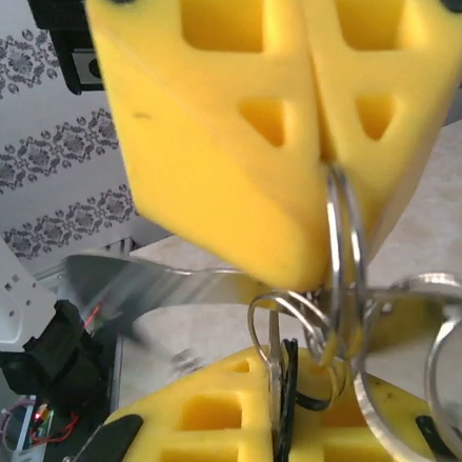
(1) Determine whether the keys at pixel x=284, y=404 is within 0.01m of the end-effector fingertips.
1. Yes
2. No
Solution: 2
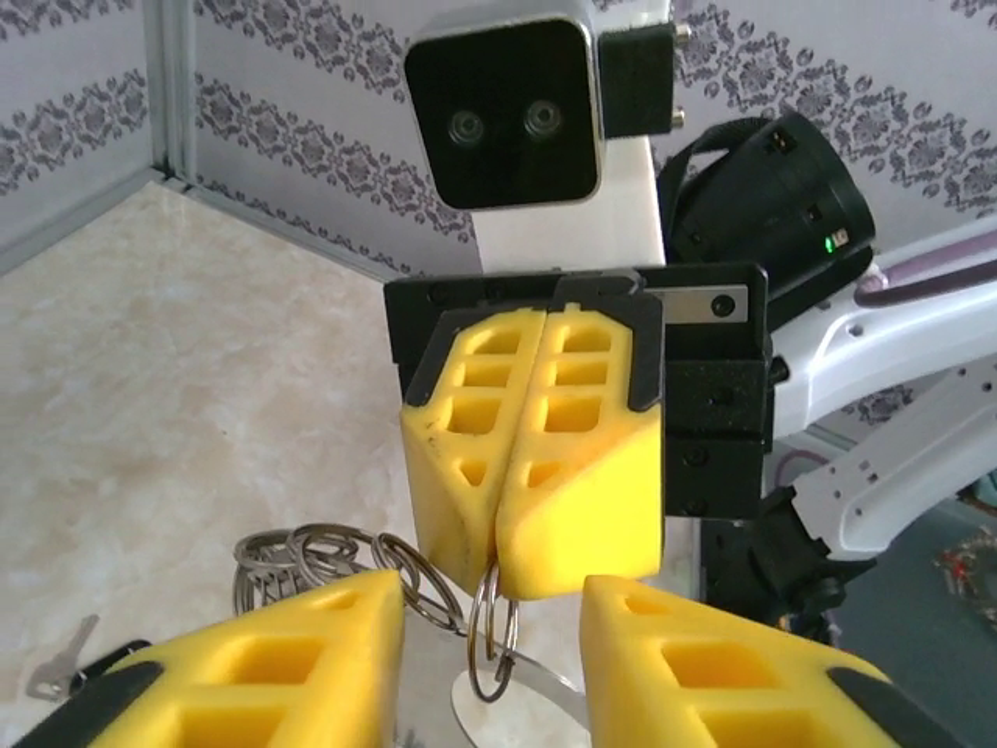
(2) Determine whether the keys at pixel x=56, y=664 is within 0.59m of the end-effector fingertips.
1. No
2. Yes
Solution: 2
